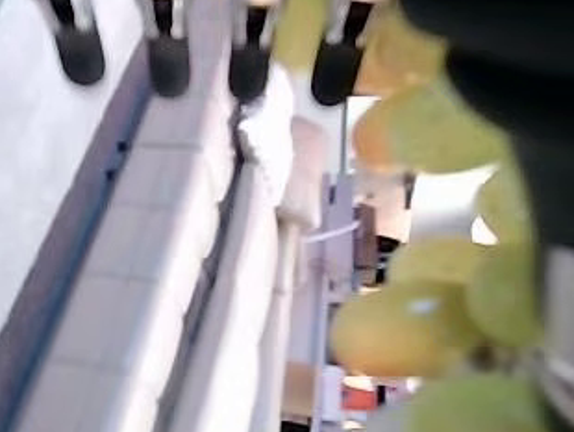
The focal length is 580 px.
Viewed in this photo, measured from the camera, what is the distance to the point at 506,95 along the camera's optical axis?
7.7 cm

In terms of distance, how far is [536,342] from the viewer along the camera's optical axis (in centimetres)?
9.3

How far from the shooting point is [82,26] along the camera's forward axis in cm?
15.4

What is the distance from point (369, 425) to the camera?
5.66 inches

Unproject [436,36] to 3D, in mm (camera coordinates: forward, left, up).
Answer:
(66, -16, 19)

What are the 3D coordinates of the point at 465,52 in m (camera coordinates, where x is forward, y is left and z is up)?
(0.064, -0.018, 0.017)

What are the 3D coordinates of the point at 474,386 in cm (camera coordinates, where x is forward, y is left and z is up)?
(9.2, -2.8, -2.6)

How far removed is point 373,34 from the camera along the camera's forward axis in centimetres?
16.5

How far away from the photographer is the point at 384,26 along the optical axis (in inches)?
6.42

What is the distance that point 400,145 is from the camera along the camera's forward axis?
15.5cm

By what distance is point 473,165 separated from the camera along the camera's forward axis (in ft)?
0.489

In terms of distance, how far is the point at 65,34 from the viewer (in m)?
0.155
